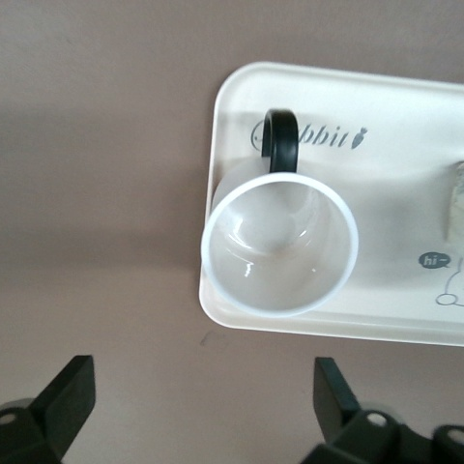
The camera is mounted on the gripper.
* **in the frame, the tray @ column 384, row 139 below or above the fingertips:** above
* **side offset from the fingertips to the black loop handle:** right 0.041 metres
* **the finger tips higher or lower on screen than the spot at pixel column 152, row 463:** higher
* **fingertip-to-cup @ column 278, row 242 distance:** 0.171 metres
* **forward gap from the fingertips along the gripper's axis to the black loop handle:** 0.062 metres
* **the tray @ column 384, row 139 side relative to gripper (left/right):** right
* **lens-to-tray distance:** 0.285 metres
